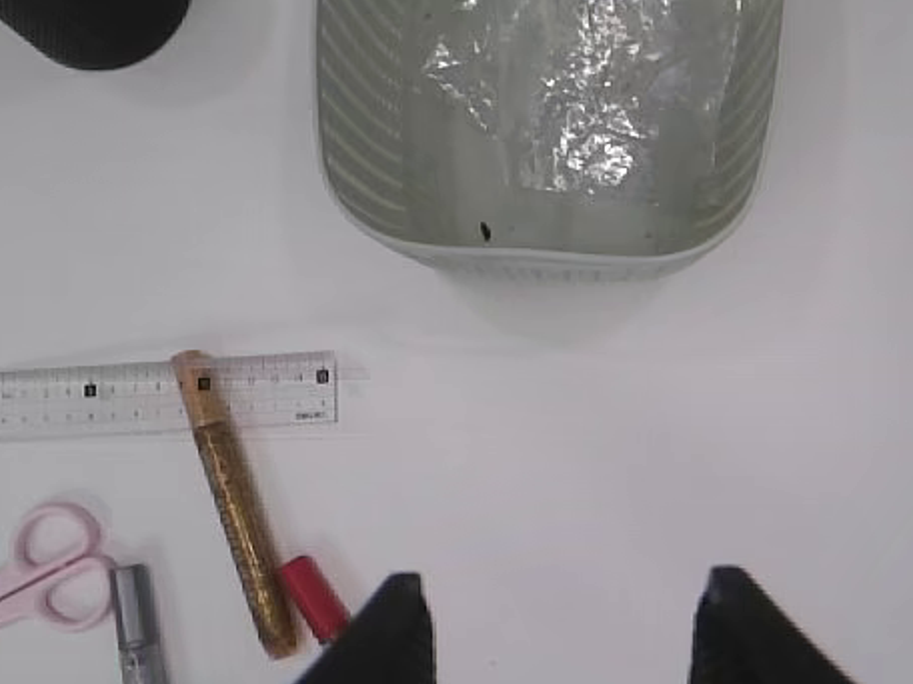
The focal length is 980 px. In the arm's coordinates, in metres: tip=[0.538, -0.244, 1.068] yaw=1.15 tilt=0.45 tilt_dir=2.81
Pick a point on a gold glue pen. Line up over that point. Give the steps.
Gold glue pen: pixel (223, 455)
Spot straight below the gripper: (574, 468)
Offset right in the picture ≈ -0.142 m
Offset up in the picture ≈ 0.008 m
Picture right, in the arm's axes = (cos(yaw), sin(yaw)) = (cos(1.15), sin(1.15)) = (0.408, 0.913)
Picture up, in the arm's axes = (-sin(yaw), cos(yaw)) = (-0.913, 0.408)
Move = offset right · picture right + offset up · picture up = -0.142 · (0.408, 0.913) + 0.008 · (-0.913, 0.408) = (-0.065, -0.126) m
New position = tip + move = (0.538, -0.244) + (-0.065, -0.126) = (0.473, -0.370) m
Distance to move = √((-0.065)² + (-0.126)²) = 0.142 m
Lined up to begin with (within 0.02 m)? 0.142 ≥ 0.02, so no
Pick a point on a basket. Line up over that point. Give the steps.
Basket: pixel (413, 171)
Spot straight below the gripper: (574, 468)
Offset right in the picture ≈ -0.067 m
Offset up in the picture ≈ 0.126 m
Picture right, in the arm's axes = (cos(yaw), sin(yaw)) = (cos(1.15), sin(1.15)) = (0.408, 0.913)
Picture up, in the arm's axes = (-sin(yaw), cos(yaw)) = (-0.913, 0.408)
Move = offset right · picture right + offset up · picture up = -0.067 · (0.408, 0.913) + 0.126 · (-0.913, 0.408) = (-0.142, -0.010) m
New position = tip + move = (0.538, -0.244) + (-0.142, -0.010) = (0.396, -0.254) m
Distance to move = √((-0.142)² + (-0.010)²) = 0.142 m
Lined up to begin with (within 0.02 m)? 0.142 ≥ 0.02, so no
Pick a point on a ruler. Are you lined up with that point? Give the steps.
Ruler: pixel (293, 389)
Spot straight below the gripper: (574, 468)
Offset right in the picture ≈ -0.117 m
Offset up in the picture ≈ 0.034 m
Picture right, in the arm's axes = (cos(yaw), sin(yaw)) = (cos(1.15), sin(1.15)) = (0.408, 0.913)
Picture up, in the arm's axes = (-sin(yaw), cos(yaw)) = (-0.913, 0.408)
Move = offset right · picture right + offset up · picture up = -0.117 · (0.408, 0.913) + 0.034 · (-0.913, 0.408) = (-0.079, -0.093) m
New position = tip + move = (0.538, -0.244) + (-0.079, -0.093) = (0.459, -0.337) m
Distance to move = √((-0.079)² + (-0.093)²) = 0.122 m
Lined up (within 0.02 m)? 0.122 ≥ 0.02, so no
